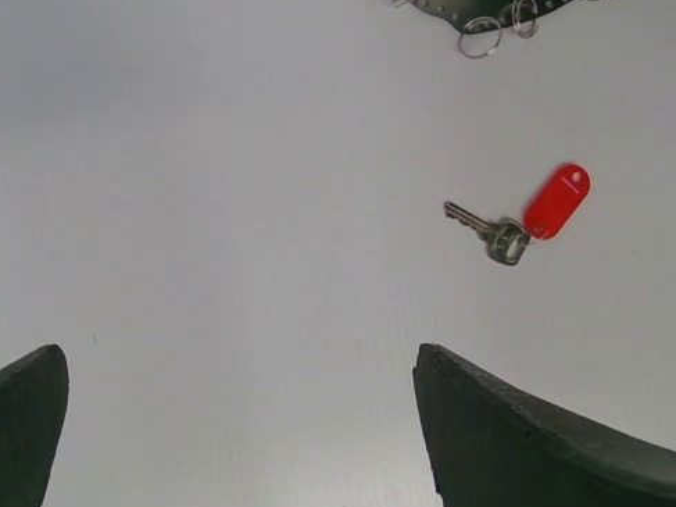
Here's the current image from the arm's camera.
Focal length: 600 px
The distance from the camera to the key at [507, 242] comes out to 0.36 m.
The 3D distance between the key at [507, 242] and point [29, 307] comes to 0.27 m.
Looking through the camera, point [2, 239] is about 0.29 m away.
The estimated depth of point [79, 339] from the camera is 0.30 m.
